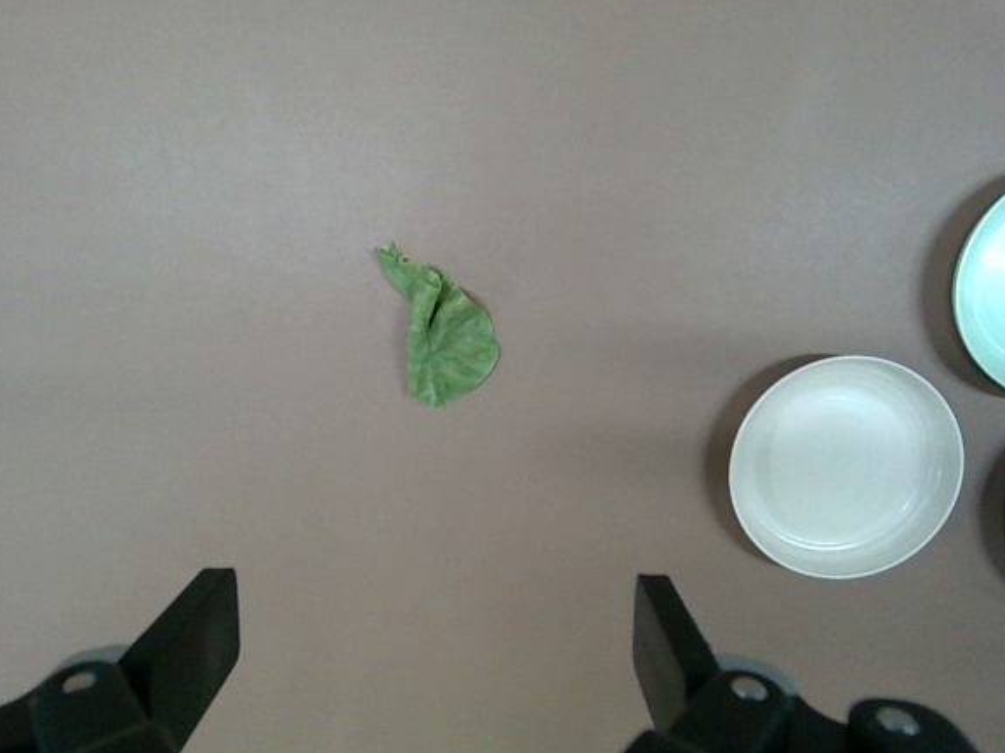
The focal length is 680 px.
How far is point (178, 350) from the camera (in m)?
0.602
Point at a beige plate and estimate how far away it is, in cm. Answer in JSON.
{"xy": [844, 465], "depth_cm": 59.1}
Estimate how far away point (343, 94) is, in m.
0.567
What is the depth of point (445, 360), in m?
0.590
